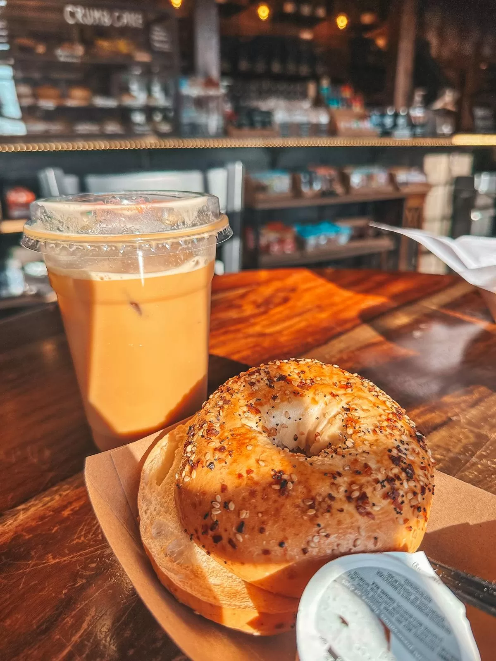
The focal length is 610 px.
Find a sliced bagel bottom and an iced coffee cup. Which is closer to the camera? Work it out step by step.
Sliced bagel bottom: pixel (193, 560), depth ≈ 25.1 cm
Iced coffee cup: pixel (133, 300), depth ≈ 31.2 cm
Depths: 25.1 < 31.2
Closer: sliced bagel bottom
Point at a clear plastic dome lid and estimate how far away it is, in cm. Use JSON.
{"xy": [125, 219], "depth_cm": 30.3}
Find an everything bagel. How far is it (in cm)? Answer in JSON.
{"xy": [300, 474], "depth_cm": 24.9}
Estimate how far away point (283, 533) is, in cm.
23.8
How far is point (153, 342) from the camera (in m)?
0.324
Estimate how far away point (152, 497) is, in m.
0.277
